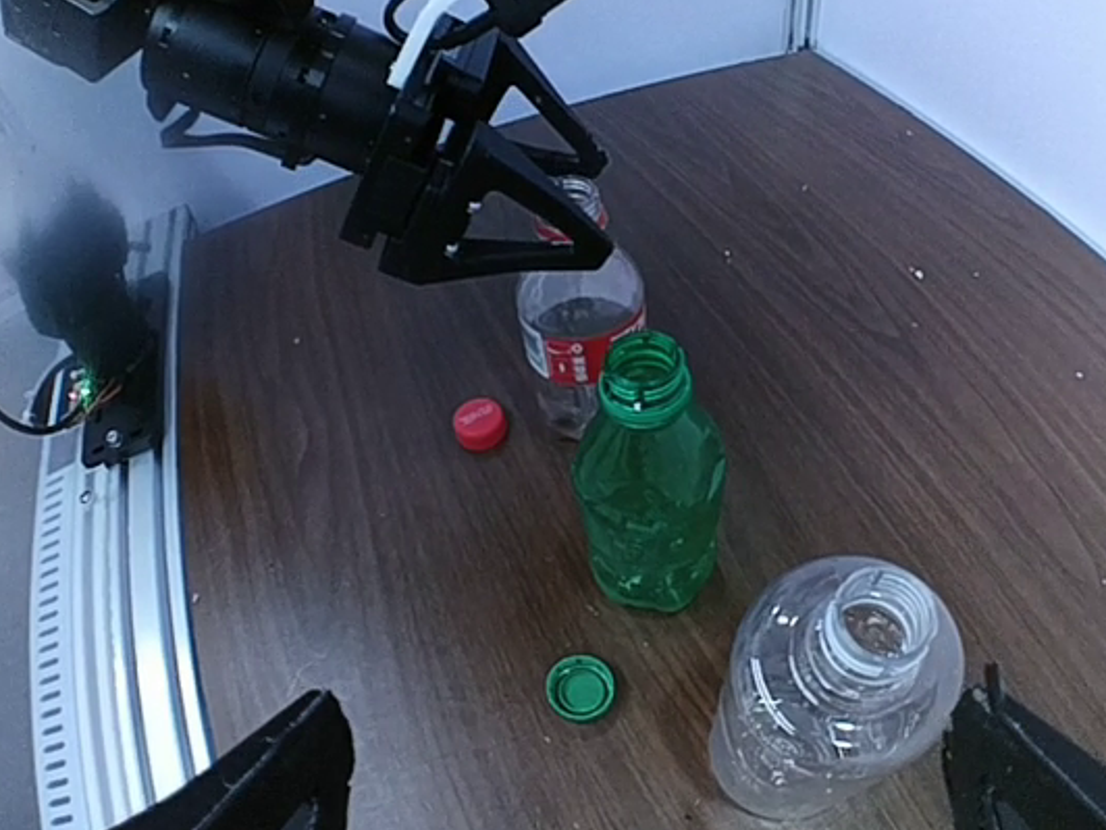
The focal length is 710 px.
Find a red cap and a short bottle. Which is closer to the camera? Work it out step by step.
Red cap: pixel (479, 421), depth ≈ 39.6 cm
Short bottle: pixel (576, 313), depth ≈ 31.7 cm
Compare the depths: 31.7 < 39.6
Closer: short bottle
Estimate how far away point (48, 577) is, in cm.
33.2
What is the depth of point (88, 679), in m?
0.291
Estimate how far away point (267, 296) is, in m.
0.499
